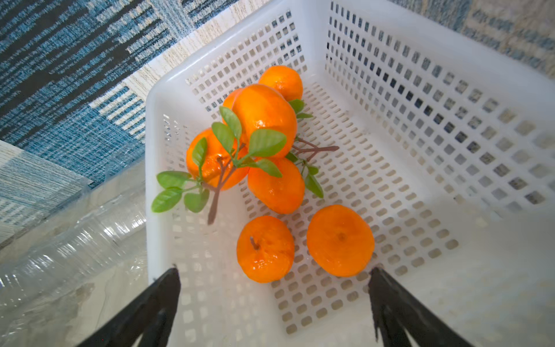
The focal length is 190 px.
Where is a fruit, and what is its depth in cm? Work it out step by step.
Location: (340, 237)
Opposite edges: (317, 263), (362, 218)
Size in the image = sqrt((362 - 317)^2 + (263 - 218)^2) = 64 px
True size ≈ 5.2 cm
Depth = focal length * true size / size in the image = 190 * 5.2 / 64 = 15.4 cm
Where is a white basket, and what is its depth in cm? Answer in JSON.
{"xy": [436, 114], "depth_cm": 16.0}
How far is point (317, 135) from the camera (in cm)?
25.8
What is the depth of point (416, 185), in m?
0.195
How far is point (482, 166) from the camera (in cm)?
14.1
